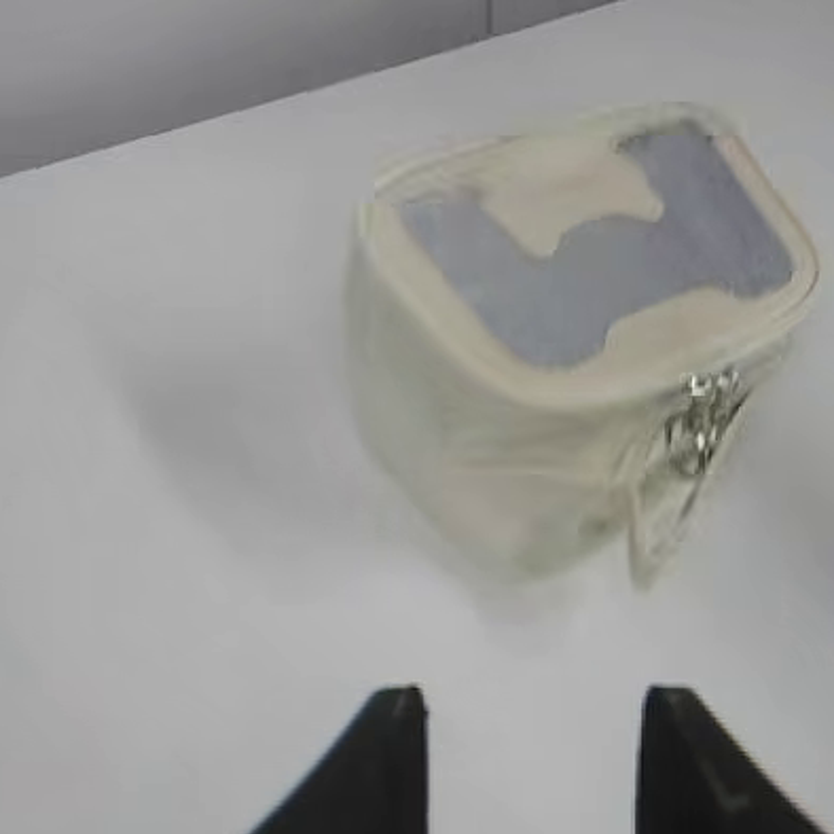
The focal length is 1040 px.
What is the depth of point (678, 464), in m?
0.483
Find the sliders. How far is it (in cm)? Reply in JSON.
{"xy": [701, 426], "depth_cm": 46.6}
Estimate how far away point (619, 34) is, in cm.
78.5
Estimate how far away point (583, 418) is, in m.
0.415
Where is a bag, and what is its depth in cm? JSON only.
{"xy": [574, 360], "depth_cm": 42.1}
